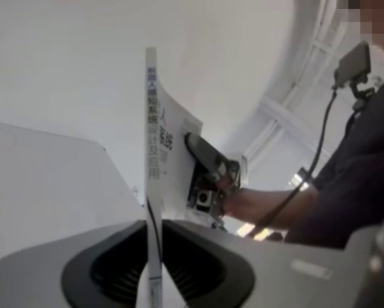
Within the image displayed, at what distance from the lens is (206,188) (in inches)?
11.89

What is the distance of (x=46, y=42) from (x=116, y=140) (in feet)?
1.43

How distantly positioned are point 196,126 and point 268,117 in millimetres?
2156

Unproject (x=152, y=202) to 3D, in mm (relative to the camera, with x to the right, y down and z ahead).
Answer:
(-27, 35, 101)

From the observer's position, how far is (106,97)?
1.317 feet

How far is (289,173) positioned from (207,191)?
7.377 feet

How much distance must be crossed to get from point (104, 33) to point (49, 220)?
45.7cm

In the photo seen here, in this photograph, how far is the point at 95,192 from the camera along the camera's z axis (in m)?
0.34

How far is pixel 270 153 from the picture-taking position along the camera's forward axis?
2090 millimetres

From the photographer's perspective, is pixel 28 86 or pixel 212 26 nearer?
pixel 28 86

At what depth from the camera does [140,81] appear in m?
0.47

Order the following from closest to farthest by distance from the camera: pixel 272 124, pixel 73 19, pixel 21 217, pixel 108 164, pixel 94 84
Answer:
pixel 21 217, pixel 73 19, pixel 94 84, pixel 108 164, pixel 272 124

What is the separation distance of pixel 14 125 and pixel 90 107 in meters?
0.23

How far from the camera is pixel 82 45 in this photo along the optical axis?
25.1 centimetres

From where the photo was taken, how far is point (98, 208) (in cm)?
30.8

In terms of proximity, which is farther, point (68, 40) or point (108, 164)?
point (108, 164)

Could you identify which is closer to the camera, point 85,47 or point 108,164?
point 85,47

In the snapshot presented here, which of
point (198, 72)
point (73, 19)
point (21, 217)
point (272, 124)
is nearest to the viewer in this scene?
point (21, 217)

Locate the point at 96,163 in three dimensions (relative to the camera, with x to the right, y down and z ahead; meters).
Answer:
(-0.305, 0.033, 0.419)

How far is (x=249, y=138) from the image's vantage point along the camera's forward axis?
2.12 meters

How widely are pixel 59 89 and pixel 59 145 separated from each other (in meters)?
0.16

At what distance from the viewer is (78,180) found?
30.5 cm

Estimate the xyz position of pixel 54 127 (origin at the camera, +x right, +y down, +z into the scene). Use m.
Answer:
(-0.394, -0.079, 0.313)
